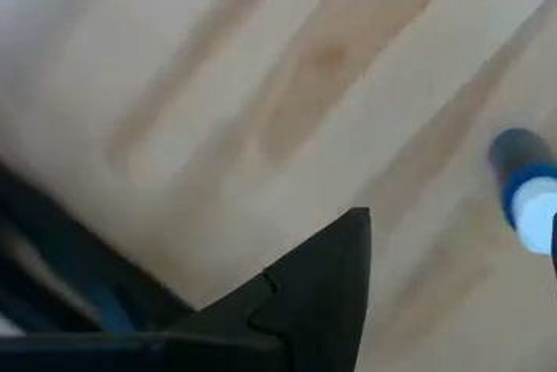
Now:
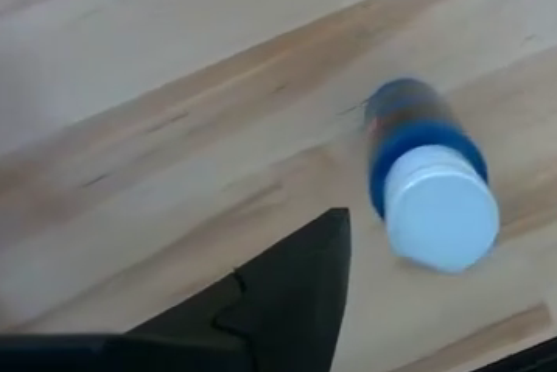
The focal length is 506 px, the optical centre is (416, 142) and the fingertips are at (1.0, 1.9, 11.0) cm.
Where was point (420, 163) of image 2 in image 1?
[527, 195]
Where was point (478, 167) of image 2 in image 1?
out of view
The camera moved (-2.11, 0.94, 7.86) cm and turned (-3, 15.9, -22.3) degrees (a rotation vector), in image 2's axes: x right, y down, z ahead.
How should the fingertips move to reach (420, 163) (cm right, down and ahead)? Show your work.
In image 1: (527, 195)
Lens distortion: small
Without the rotation = (527, 195) rotated by (3, -15.9, 22.3) degrees = (365, 179)
Shift in x = 365 - 420 = -55 px
Pixels from centre = 365 - 416 = -51 px
Depth = (focal length * move right - pixels from centre * move ahead) / shift = (506 * (-2.11) - (-51) * 7.86) / (-55) = (-1067.66 - (-400.86)) / (-55) = -666.8 / (-55) = 12.1 cm
Right of the camera = (x - centre x) * depth / focal length = (420 - 416) * 12.1 / 506 = 0.1 cm
Down from the camera = (y - centre y) * depth / focal length = (163 - 142) * 12.1 / 506 = 0.5 cm
Offset = (right, down, depth) - fingertips = (0.1, 0.5, 12.1) - (1.0, 1.9, 11.0) = (-0.9, -1.4, 1.1) cm
Would closing now pinch that exact spot? no
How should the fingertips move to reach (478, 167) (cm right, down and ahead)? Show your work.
In image 1: out of view, so can't triangulate
Estimated depth ~ 13.9 cm
Right of the camera = (x - centre x) * depth / focal length = (478 - 416) * 13.9 / 506 = 1.7 cm
Down from the camera = (y - centre y) * depth / focal length = (167 - 142) * 13.9 / 506 = 0.7 cm
Offset = (right, down, depth) - fingertips = (1.7, 0.7, 13.9) - (1.0, 1.9, 11.0) = (0.7, -1.2, 2.9) cm
Would closing now pinch that exact spot? no
